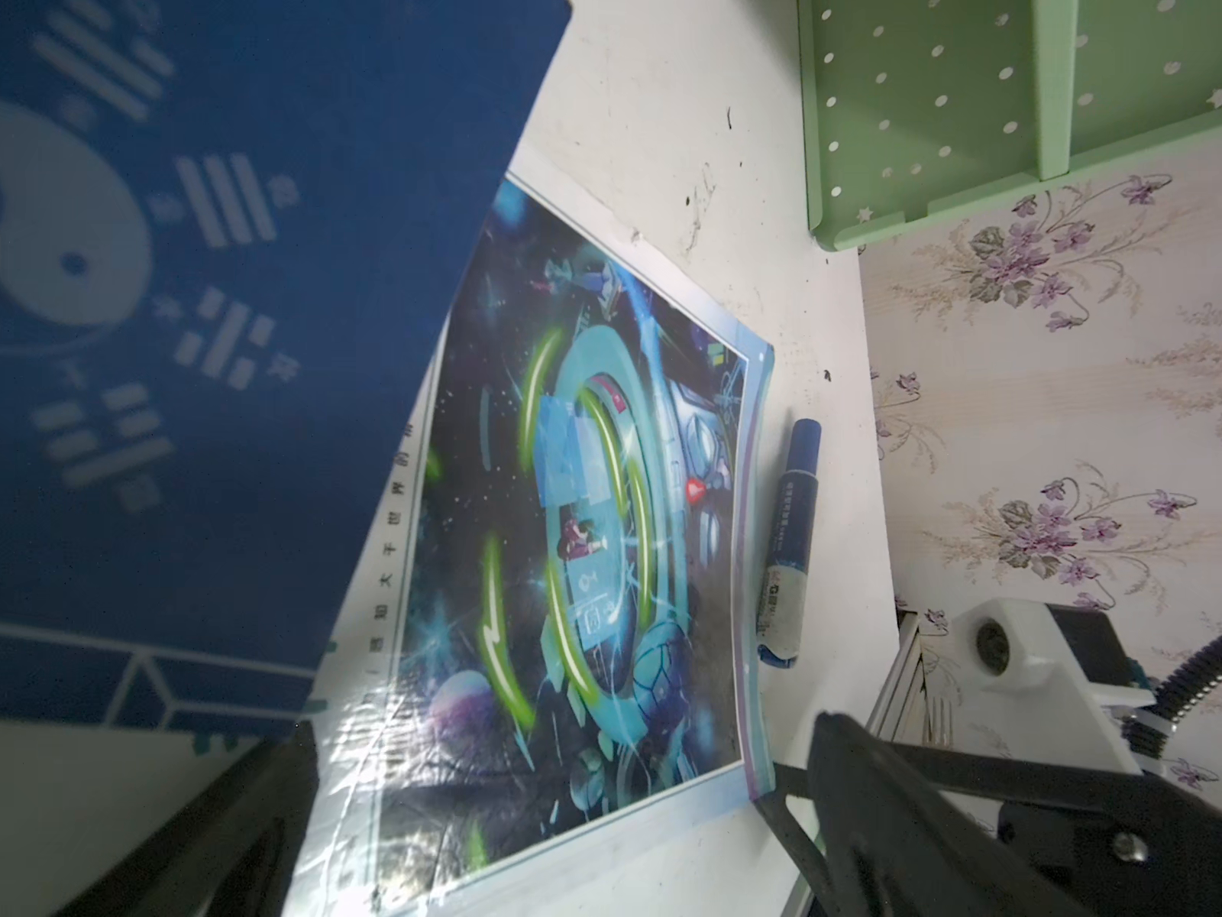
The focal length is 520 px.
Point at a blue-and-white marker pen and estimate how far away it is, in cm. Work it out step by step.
Location: (782, 600)
Endpoints: (775, 666), (802, 420)
Size in pixels = sqrt((802 - 775)^2 + (666 - 420)^2) = 247 px
Real size ≈ 12.7 cm
Depth = focal length * real size / size in pixels = 520 * 12.7 / 247 = 26.7 cm
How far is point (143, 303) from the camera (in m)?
0.068
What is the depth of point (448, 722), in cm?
12.6
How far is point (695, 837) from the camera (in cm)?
20.6
